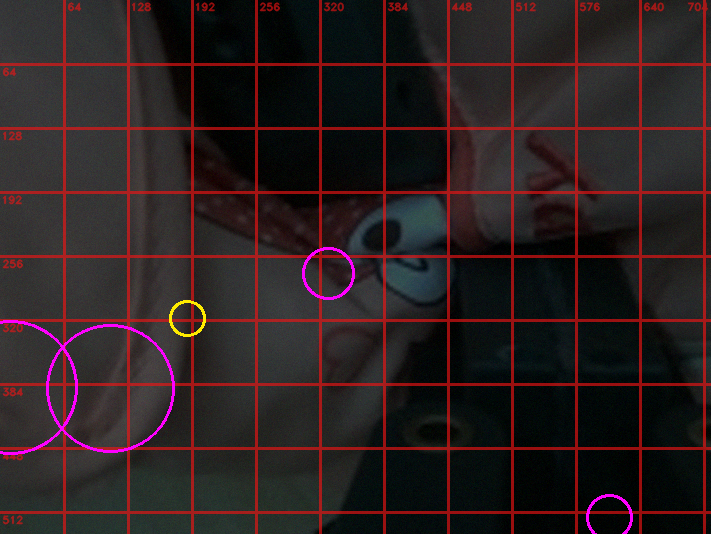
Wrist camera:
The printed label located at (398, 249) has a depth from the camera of 87 millimeters.
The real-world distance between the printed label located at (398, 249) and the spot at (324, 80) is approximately 22 millimeters.
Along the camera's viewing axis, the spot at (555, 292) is 85 millimeters out.
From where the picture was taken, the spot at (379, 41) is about 74 millimeters away.
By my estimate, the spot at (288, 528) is 122 millimeters from the camera.
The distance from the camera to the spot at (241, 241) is 86 millimeters.
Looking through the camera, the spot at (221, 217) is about 85 millimeters away.
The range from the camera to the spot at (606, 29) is 85 millimeters.
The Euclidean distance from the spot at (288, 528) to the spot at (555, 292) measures 58 millimeters.
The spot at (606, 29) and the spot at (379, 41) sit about 27 millimeters from each other.
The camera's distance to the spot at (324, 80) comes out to 71 millimeters.
